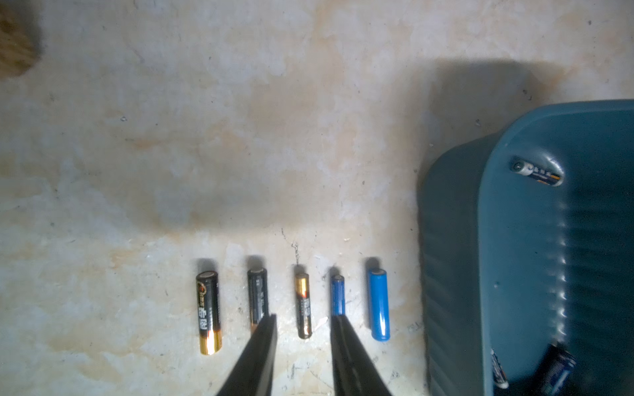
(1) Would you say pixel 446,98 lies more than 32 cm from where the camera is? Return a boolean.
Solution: False
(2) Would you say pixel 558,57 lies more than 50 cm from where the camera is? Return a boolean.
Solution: False
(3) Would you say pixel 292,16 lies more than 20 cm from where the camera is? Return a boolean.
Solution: False
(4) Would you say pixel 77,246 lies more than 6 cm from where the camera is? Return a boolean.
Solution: True
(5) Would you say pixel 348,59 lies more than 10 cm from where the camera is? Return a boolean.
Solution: True
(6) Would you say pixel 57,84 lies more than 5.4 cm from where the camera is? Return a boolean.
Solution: True
